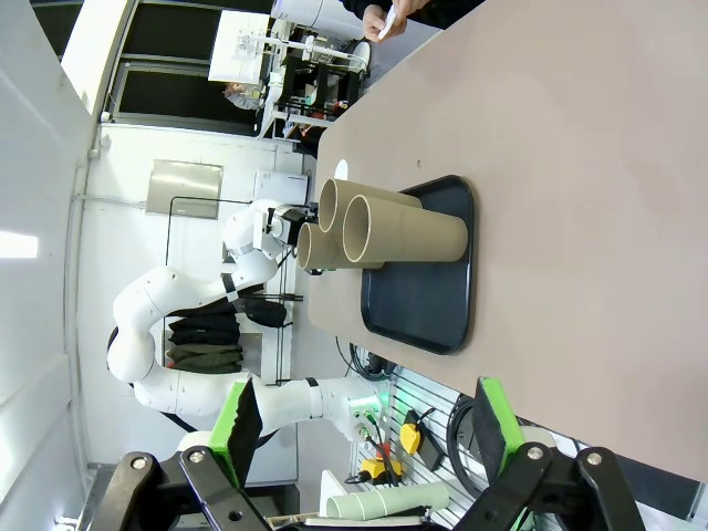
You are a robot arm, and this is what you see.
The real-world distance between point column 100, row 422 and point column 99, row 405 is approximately 0.21m.
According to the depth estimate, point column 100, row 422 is 3.70m from the camera.
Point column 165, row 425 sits 4.00m from the camera.
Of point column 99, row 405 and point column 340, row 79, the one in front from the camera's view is point column 340, row 79.
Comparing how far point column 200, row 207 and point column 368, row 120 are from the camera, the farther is point column 200, row 207.
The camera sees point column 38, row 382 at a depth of 2.47m.
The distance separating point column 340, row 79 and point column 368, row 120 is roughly 2.66m.
